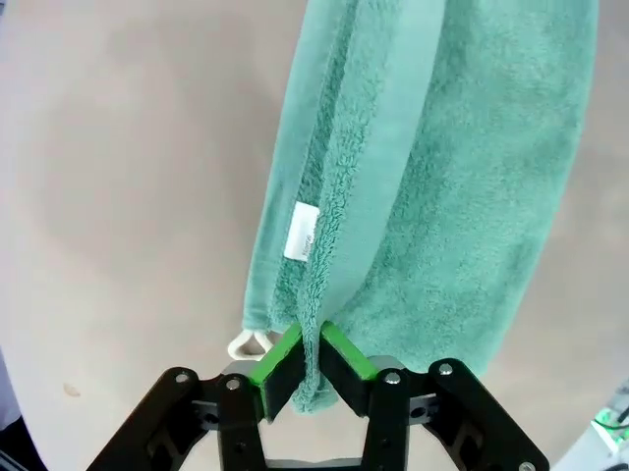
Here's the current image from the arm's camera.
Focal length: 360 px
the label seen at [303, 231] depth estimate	18cm
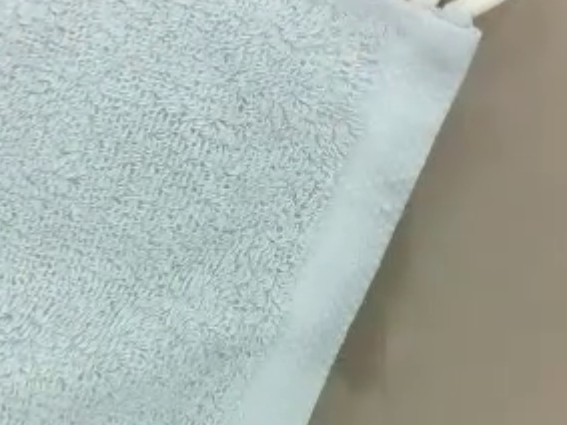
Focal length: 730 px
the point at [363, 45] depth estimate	16cm
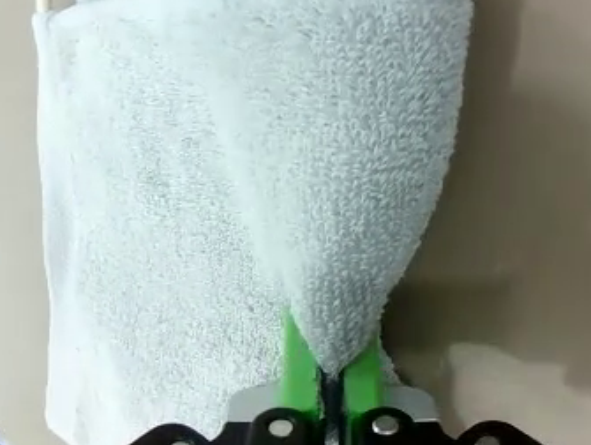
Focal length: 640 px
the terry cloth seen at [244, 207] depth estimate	15cm
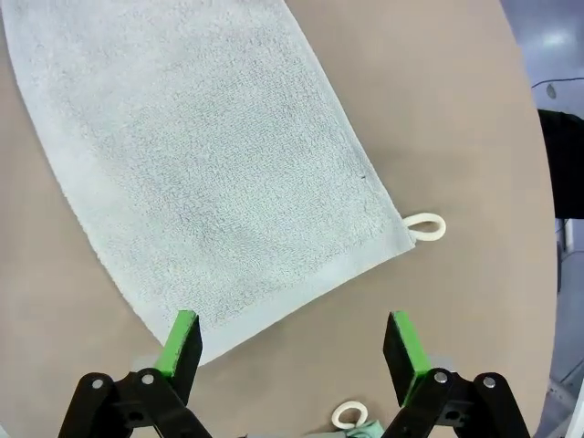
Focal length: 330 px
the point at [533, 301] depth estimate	26cm
